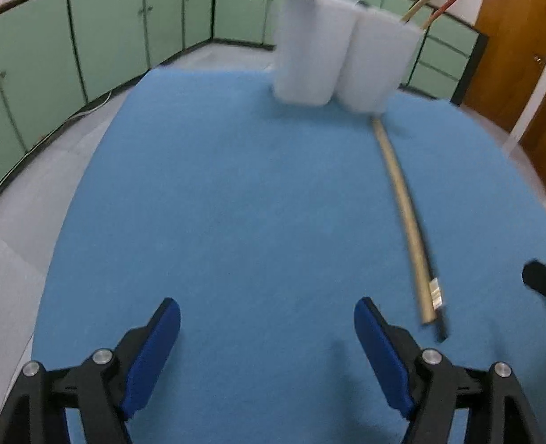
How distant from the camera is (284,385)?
11.2cm

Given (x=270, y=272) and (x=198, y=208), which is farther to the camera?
(x=198, y=208)

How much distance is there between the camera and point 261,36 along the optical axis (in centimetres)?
188.8

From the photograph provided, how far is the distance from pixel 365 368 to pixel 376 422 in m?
0.03

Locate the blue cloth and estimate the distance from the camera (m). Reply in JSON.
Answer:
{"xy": [248, 207], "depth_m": 0.177}

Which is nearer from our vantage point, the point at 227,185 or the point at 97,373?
the point at 97,373

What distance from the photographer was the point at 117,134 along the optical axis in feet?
0.71

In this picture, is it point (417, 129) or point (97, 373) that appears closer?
point (97, 373)

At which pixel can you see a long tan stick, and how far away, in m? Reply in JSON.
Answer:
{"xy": [405, 217], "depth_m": 0.186}

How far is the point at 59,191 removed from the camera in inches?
31.81

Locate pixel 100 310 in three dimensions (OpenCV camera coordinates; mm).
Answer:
(-93, 47, 121)

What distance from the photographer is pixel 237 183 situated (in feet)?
0.62

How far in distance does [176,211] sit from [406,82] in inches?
87.53

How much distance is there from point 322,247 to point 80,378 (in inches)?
5.61

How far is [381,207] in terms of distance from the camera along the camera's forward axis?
0.19m

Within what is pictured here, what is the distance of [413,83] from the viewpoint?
174.1cm

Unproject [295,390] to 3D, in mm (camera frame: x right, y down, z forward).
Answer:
(11, 79, 111)

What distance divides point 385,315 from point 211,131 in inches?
7.76

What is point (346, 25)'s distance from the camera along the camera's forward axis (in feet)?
0.65
